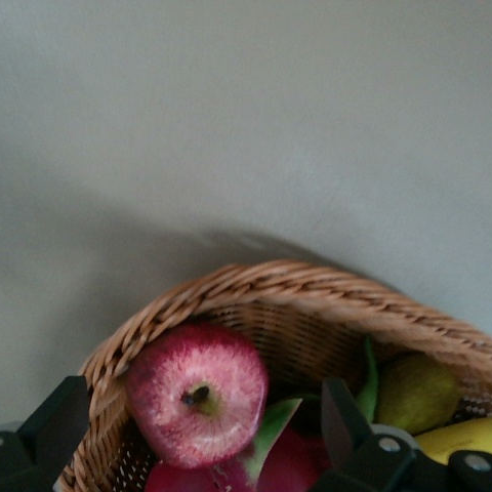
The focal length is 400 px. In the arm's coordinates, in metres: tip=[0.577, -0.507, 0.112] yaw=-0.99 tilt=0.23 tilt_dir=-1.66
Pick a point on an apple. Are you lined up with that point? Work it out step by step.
Apple: pixel (198, 379)
Where the gripper would land: (198, 370)
Gap right in the image: about 0.000 m
Gap up in the image: about -0.005 m
Image right, in the arm's axes = (cos(yaw), sin(yaw)) = (cos(-0.99), sin(-0.99)) = (0.549, -0.836)
Image up, in the arm's axes = (-sin(yaw), cos(yaw)) = (0.836, 0.549)
Move = gap right * image right + gap up * image up = 0.000 * (0.549, -0.836) + (-0.005) * (0.836, 0.549) = (-0.004, -0.003) m
New position = tip + move = (0.577, -0.507) + (-0.004, -0.003) = (0.573, -0.510) m
Length of the move = sqrt((-0.004)^2 + (-0.003)^2) = 0.005 m
Lined up (within 0.02 m)? 0.005 < 0.02, so yes
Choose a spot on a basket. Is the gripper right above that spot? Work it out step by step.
Basket: pixel (306, 315)
Where the gripper would land: (198, 370)
Gap right in the image: about 0.086 m
Gap up in the image: about -0.012 m (as if seen from straight overhead; perspective puts the point's pixel above the landing spot)
Image right, in the arm's axes = (cos(yaw), sin(yaw)) = (cos(-0.99), sin(-0.99)) = (0.549, -0.836)
Image up, in the arm's axes = (-sin(yaw), cos(yaw)) = (0.836, 0.549)
Move = gap right * image right + gap up * image up = 0.086 * (0.549, -0.836) + (-0.012) * (0.836, 0.549) = (0.037, -0.078) m
New position = tip + move = (0.577, -0.507) + (0.037, -0.078) = (0.614, -0.585) m
Length of the move = sqrt(0.037^2 + (-0.078)^2) = 0.086 m
Lined up (within 0.02 m)? 0.086 >= 0.02, so no
